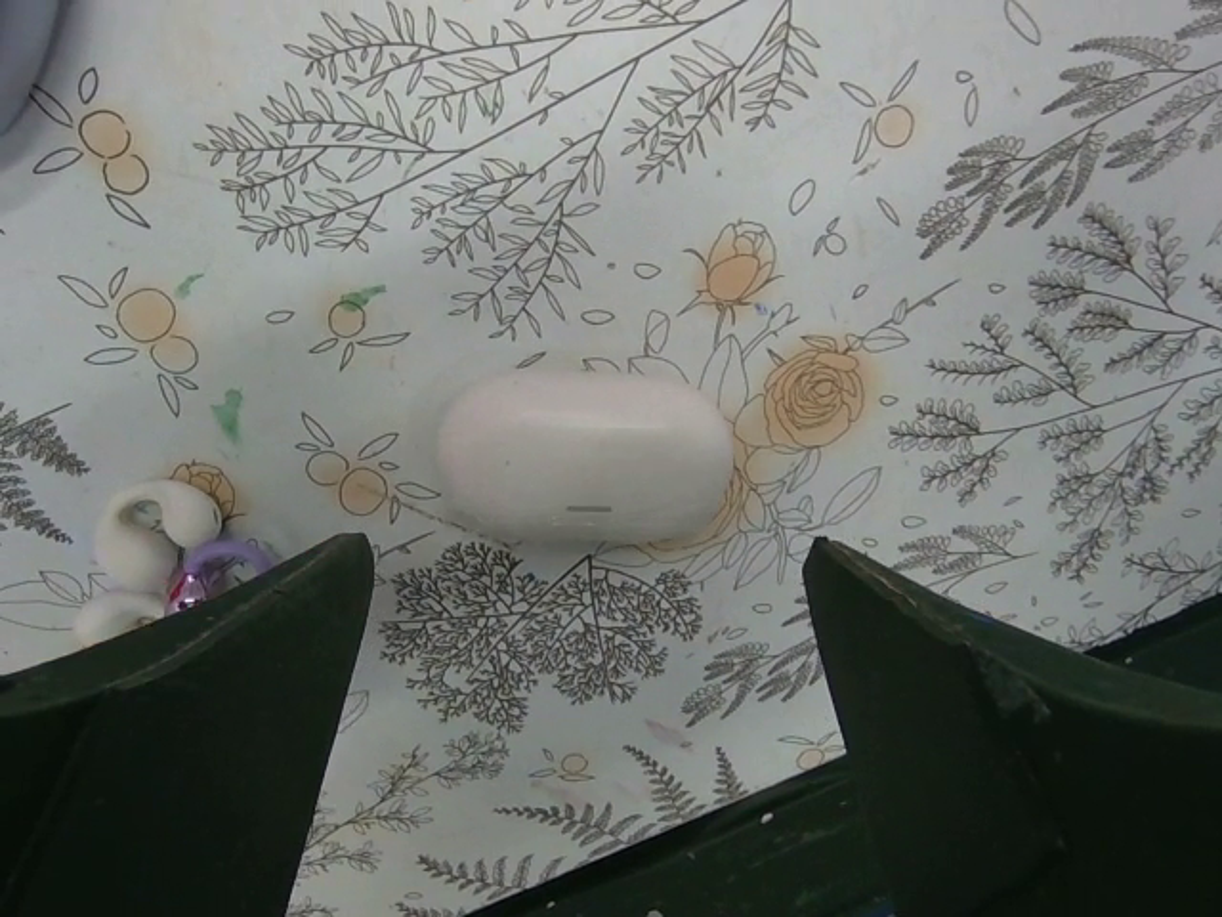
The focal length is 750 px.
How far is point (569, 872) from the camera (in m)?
0.24
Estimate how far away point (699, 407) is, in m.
0.17
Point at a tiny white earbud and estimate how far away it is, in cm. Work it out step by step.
Pixel: (138, 554)
Edges: (115, 495), (176, 553)
Apparent size = sqrt((176 - 115)^2 + (553 - 495)^2) = 84 px
Real size: about 1.9 cm
Distance = focal length * real size / apparent size = 750 * 1.9 / 84 = 17.0 cm
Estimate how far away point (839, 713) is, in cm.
13.3
